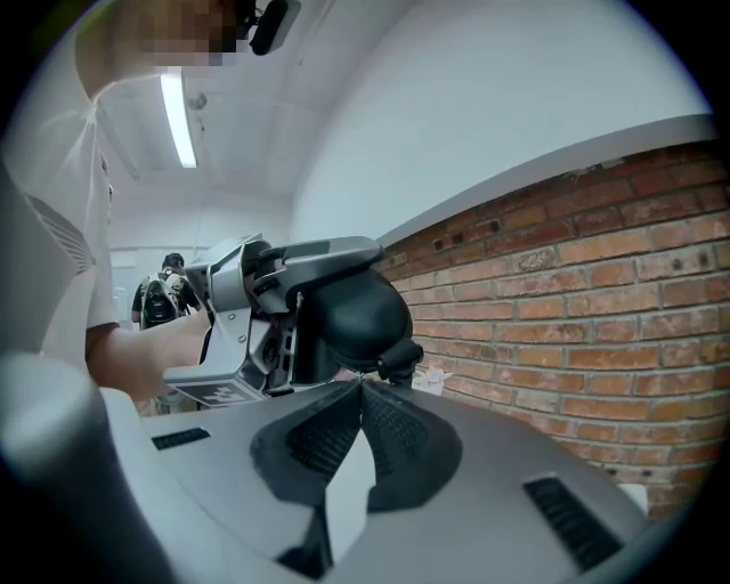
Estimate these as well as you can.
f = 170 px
Along the camera's viewing axis, point (233, 219) is 2.14 m out.
The case seen at (359, 314) has a depth from the camera of 0.11 m.
Looking through the camera, point (290, 173) is about 2.09 m away.
In this image, the depth of point (341, 284) is roughly 0.13 m.
The camera is separated from point (491, 232) by 0.40 m.
The image puts point (353, 145) at a depth of 0.80 m.
